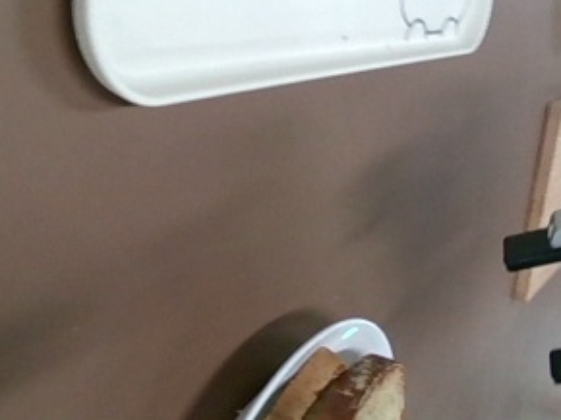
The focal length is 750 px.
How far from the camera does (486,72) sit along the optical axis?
1.989 ft

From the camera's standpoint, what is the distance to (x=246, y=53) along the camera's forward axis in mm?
322

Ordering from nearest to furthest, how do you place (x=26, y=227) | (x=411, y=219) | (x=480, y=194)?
(x=26, y=227), (x=411, y=219), (x=480, y=194)

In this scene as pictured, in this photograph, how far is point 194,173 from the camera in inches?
12.35

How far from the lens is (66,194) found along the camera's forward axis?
258 mm

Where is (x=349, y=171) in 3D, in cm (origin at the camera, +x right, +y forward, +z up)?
(4.0, 43.6, 2.2)

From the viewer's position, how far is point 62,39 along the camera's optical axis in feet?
0.791

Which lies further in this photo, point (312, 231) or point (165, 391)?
point (312, 231)

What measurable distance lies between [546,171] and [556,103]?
0.250 ft

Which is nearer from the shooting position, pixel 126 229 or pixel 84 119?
pixel 84 119

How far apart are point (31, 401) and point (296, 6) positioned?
0.202 m

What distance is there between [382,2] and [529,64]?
13.63 inches

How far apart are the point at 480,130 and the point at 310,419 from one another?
345 mm

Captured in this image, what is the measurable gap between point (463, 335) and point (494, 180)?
15.4 centimetres

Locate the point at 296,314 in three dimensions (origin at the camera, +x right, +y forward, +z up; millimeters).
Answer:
(9, 421, -59)

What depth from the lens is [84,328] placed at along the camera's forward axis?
11.02 inches

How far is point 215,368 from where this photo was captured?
1.190ft

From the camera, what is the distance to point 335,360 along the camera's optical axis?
0.391 m

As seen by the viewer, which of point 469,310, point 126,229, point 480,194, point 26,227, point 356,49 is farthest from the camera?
point 469,310

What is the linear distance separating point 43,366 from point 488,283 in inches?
22.95

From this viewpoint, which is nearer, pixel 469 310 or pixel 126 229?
pixel 126 229

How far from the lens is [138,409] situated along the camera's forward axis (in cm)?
31.8

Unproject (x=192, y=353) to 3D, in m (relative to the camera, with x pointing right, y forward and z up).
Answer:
(-0.040, 0.343, -0.065)
